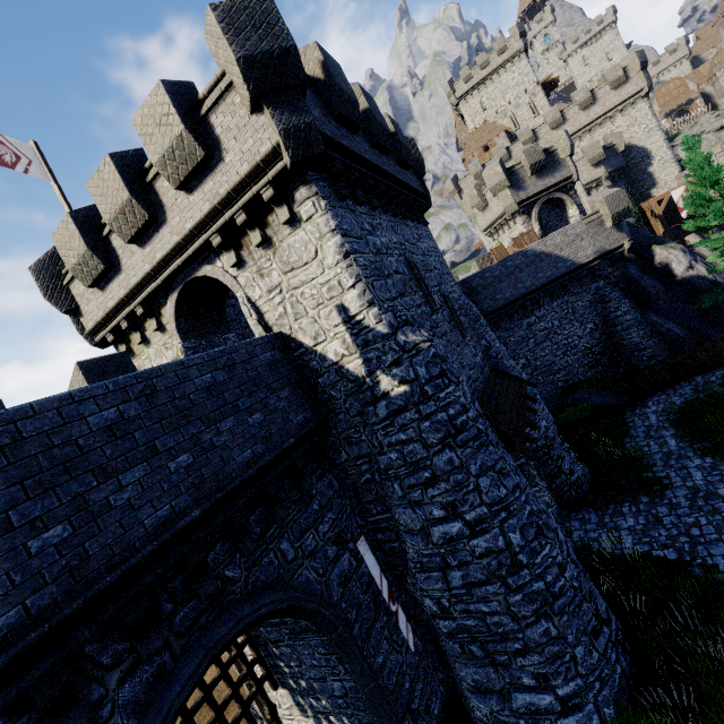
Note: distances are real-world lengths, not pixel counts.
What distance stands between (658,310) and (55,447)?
28.5m

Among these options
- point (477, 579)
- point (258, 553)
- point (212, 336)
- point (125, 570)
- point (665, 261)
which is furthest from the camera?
point (665, 261)

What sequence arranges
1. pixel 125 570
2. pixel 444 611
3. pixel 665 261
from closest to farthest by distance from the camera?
pixel 125 570, pixel 444 611, pixel 665 261

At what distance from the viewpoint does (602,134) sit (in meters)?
39.0

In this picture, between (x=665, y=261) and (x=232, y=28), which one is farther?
(x=665, y=261)

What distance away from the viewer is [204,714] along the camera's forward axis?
14469 mm

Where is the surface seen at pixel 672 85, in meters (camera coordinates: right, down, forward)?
(55.11, -49.09, 64.25)

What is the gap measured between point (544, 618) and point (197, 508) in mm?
7684

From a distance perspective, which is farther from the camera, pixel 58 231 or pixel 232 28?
pixel 58 231

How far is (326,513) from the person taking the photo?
898 centimetres

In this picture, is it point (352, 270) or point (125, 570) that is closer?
point (125, 570)

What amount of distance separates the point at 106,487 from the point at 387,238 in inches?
356

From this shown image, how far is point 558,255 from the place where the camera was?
73.7 feet

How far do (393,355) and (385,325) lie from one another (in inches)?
29.1

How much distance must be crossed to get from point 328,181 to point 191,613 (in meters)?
9.13

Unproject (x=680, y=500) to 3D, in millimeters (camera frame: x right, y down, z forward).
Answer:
(10790, 4695, 12266)

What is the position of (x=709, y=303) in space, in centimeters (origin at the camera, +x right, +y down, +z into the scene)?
(1925, -322, 2003)

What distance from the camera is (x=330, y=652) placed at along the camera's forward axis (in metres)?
8.20

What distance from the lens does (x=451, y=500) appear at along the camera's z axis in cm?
821

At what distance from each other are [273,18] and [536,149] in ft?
81.5

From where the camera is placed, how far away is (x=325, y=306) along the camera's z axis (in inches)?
350

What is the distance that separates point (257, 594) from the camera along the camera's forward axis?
21.9 ft

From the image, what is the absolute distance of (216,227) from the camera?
9.15 metres
